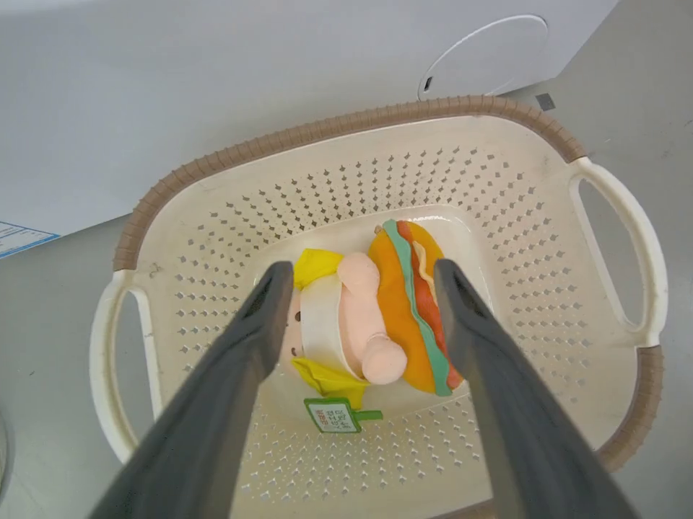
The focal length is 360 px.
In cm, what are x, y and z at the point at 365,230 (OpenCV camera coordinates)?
(1.9, -2.9, 35.7)

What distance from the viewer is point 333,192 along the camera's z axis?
300mm

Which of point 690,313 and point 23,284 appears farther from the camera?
point 23,284

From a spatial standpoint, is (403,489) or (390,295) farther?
(390,295)

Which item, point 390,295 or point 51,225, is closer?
point 390,295

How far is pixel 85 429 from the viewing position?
0.362 meters

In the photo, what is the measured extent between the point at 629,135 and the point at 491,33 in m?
0.242

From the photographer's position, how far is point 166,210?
9.15 inches

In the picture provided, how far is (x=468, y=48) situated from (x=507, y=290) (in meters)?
0.207

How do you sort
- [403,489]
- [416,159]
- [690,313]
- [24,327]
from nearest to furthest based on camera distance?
1. [403,489]
2. [416,159]
3. [690,313]
4. [24,327]

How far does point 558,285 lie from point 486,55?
0.617ft

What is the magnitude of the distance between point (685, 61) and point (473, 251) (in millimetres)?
360

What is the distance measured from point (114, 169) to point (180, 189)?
3.80 inches

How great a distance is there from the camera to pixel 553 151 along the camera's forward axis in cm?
21.5

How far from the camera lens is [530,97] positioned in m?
0.374

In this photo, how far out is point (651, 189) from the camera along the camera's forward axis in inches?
13.78

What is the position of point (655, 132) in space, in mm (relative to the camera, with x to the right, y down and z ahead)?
(345, -142, 359)

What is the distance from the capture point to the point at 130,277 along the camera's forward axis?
0.727 ft

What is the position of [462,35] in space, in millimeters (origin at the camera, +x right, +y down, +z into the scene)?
(81, -158, 237)

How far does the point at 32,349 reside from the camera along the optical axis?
1.245 ft

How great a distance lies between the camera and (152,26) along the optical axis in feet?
0.571

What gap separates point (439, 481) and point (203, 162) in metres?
0.243

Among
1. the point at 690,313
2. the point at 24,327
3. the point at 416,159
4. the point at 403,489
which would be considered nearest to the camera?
the point at 403,489
